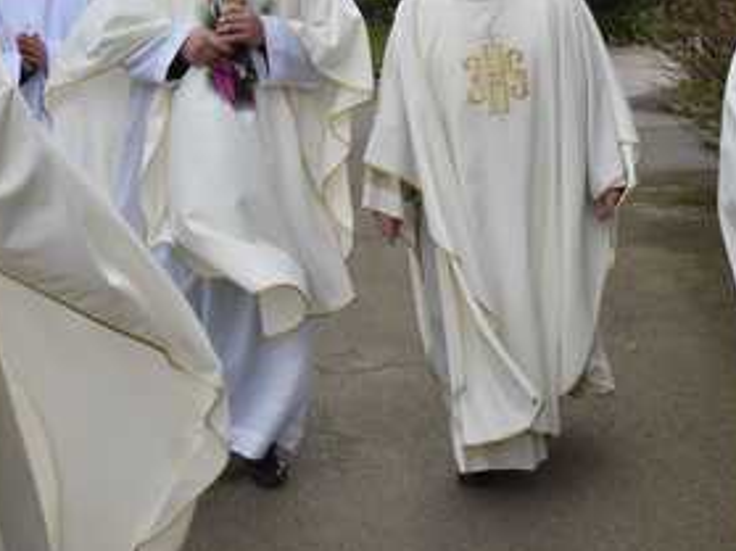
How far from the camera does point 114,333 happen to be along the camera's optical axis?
3299 millimetres

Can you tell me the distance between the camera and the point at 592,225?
17.2 ft

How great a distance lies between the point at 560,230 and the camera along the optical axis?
5.15 m

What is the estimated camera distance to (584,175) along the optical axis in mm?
5192

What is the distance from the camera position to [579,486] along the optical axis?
5071 millimetres

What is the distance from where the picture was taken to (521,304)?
506 cm

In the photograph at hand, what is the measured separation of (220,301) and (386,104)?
975 millimetres

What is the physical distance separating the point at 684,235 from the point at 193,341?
652cm

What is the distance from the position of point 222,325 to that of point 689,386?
209 centimetres

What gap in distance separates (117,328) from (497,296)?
87.5 inches

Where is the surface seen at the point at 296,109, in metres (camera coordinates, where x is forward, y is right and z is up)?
(5.50, -0.27, 0.63)

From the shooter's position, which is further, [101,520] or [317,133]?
[317,133]

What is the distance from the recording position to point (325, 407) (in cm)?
617

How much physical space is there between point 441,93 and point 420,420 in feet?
4.75

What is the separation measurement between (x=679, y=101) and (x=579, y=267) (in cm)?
732

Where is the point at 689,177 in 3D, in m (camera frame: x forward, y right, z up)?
(11.59, 2.59, 0.78)

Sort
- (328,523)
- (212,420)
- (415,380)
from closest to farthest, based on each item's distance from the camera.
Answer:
1. (212,420)
2. (328,523)
3. (415,380)

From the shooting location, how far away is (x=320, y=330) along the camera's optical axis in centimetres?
747

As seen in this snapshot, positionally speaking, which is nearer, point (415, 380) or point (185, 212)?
point (185, 212)

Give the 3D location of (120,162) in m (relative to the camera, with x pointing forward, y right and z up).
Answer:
(5.67, -0.96, 0.44)

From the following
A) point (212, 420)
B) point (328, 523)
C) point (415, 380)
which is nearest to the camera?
point (212, 420)

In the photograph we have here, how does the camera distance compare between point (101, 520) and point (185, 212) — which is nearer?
point (101, 520)

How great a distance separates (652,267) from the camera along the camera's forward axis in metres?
8.47
